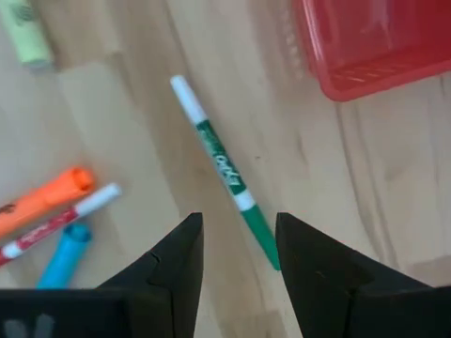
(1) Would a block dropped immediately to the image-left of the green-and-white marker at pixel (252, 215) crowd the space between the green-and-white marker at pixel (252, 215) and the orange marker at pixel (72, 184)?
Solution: Yes
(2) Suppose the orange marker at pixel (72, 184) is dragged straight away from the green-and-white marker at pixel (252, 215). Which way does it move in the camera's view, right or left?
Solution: Left
